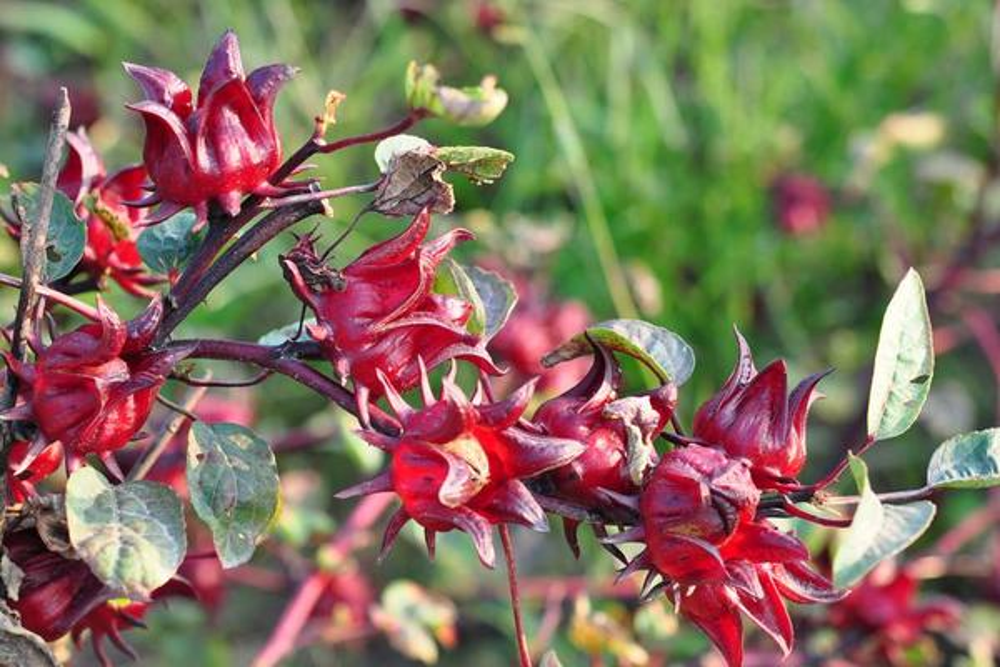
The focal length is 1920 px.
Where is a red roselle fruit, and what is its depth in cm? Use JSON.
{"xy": [464, 464], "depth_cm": 37.4}
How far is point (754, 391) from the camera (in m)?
0.404
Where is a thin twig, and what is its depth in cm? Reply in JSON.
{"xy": [165, 436], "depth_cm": 46.4}
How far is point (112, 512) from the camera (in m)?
0.391
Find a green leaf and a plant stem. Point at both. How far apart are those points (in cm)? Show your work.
Green leaf: pixel (902, 362), depth ≈ 42.6 cm
Plant stem: pixel (290, 371), depth ≈ 39.7 cm
Gap across the image ≈ 13.2 cm
Depth gap = 42.6 - 39.7 = 2.9 cm
Distance = √(gap across the image² + depth gap²) = √(13.2² + 2.9²) = 13.5 cm
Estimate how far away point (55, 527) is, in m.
0.414
